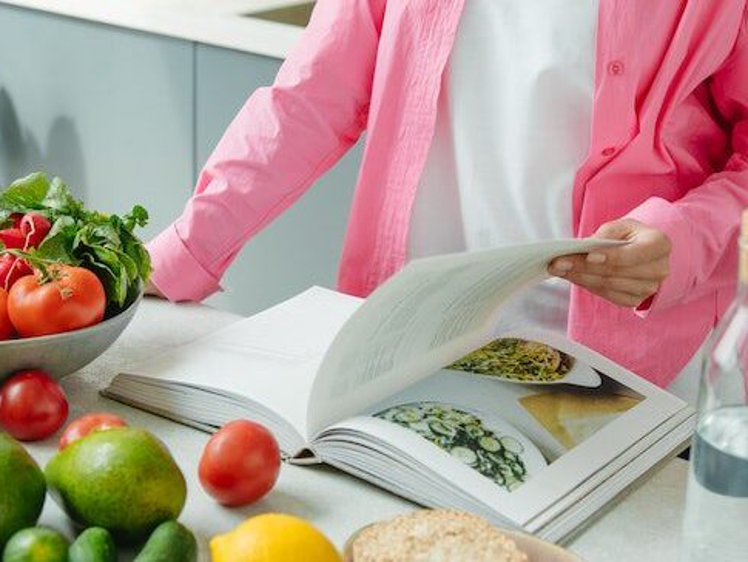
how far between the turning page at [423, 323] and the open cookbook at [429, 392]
0.06 m
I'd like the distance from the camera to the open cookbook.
1.65 m
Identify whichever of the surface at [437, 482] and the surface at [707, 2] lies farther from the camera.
the surface at [707, 2]
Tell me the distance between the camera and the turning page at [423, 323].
1.63 m
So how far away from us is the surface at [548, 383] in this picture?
1.68 m
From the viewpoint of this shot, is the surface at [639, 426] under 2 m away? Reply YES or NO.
YES
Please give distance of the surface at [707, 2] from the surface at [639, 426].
0.39 m
